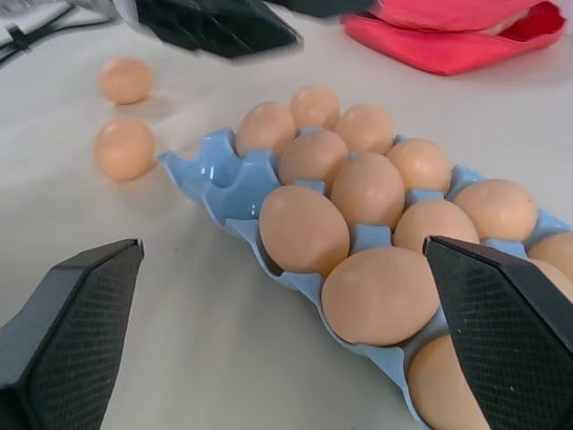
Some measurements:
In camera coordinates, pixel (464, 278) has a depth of 8.7 cm.
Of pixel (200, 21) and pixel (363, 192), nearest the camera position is pixel (200, 21).
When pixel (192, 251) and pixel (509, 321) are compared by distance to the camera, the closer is pixel (509, 321).
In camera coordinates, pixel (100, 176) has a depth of 28.2 cm.
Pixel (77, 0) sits 23.0 cm from the camera.
